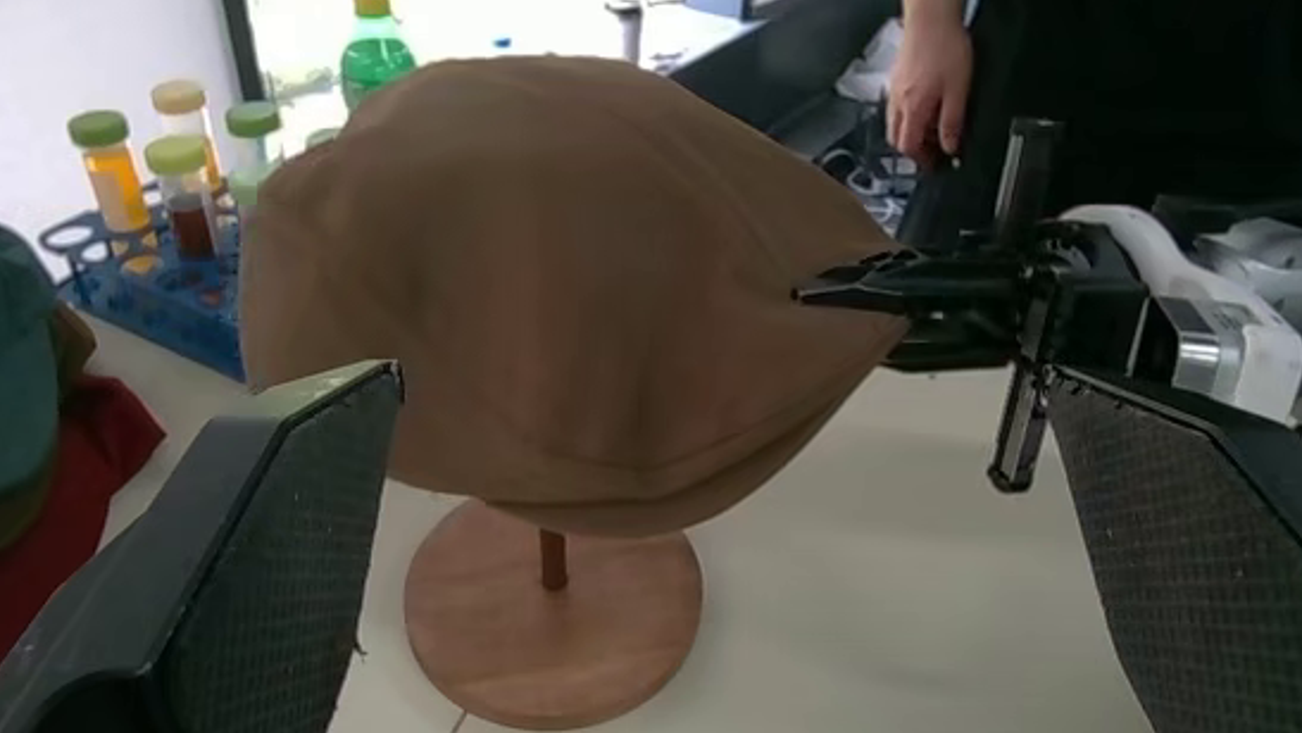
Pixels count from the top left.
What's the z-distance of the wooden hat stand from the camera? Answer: roughly 41.9 cm
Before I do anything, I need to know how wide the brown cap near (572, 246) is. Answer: roughly 16.7 cm
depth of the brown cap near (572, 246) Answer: roughly 27.0 cm
